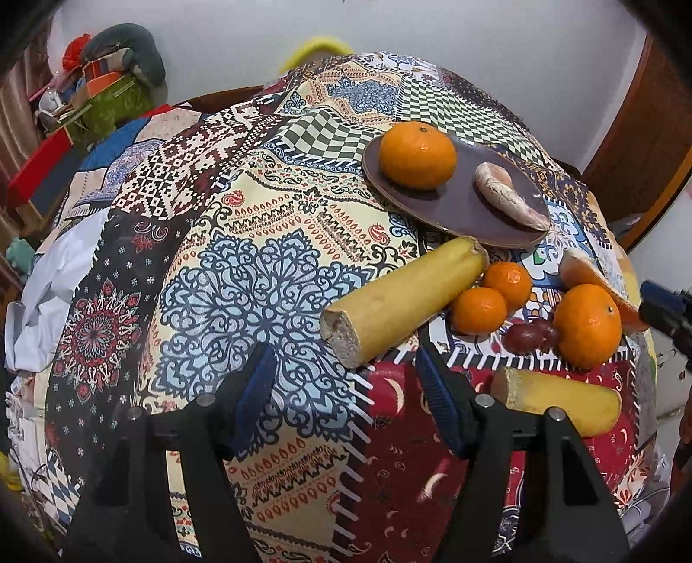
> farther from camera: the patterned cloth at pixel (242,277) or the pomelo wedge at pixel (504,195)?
the pomelo wedge
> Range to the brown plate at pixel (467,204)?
about 21.4 cm
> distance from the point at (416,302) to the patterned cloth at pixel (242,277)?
about 9.4 cm
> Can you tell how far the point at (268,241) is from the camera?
about 16.6 cm
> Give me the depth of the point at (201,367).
about 11.3 cm
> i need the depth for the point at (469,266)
about 14.5 cm
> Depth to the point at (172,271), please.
about 13.4 cm
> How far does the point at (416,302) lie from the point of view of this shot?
about 12.9 cm
